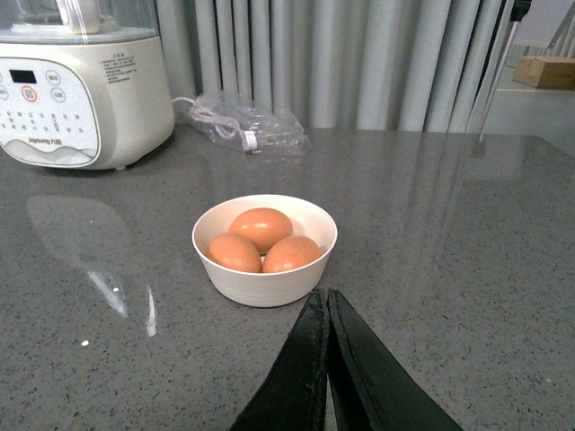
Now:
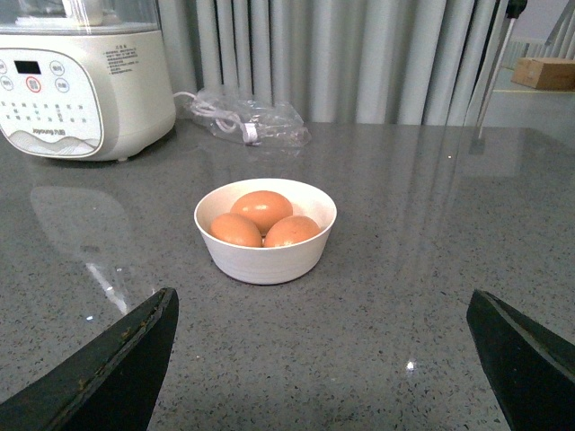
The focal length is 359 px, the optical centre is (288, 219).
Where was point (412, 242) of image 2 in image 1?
[414, 261]
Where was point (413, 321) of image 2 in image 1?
[414, 347]
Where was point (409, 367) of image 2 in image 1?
hidden
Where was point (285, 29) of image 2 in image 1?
[285, 34]
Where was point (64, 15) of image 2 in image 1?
[60, 23]
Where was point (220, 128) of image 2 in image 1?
[219, 135]
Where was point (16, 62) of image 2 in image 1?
[11, 71]
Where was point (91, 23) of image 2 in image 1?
[87, 31]
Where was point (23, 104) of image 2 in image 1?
[19, 113]
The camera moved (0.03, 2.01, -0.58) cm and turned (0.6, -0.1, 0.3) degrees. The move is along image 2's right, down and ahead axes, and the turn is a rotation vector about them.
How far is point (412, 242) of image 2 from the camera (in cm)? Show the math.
Same point in image 1: (414, 261)
Lens distortion: small
Without the rotation = (414, 261) rotated by (-0.6, 0.1, -0.3) degrees = (415, 264)
Shift in y = 264 − 242 = 22 px
Pixels from centre = 264 − 219 = 45 px
Depth = (focal length × move down − pixels from centre × move ahead) ÷ shift = (359 × 2.01 − 45 × (-0.58)) ÷ 22 = (721.59 − (-26.1)) ÷ 22 = 747.69 ÷ 22 = 34.0 cm
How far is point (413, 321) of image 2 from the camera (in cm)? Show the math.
Same point in image 1: (414, 347)
Lens distortion: small
Without the rotation = (414, 347) rotated by (-0.6, 0.1, -0.3) degrees = (416, 351)
Shift in y = 351 − 321 = 30 px
Pixels from centre = 351 − 219 = 132 px
Depth = (focal length × move down − pixels from centre × move ahead) ÷ shift = (359 × 2.01 − 132 × (-0.58)) ÷ 30 = (721.59 − (-76.56)) ÷ 30 = 798.15 ÷ 30 = 26.6 cm
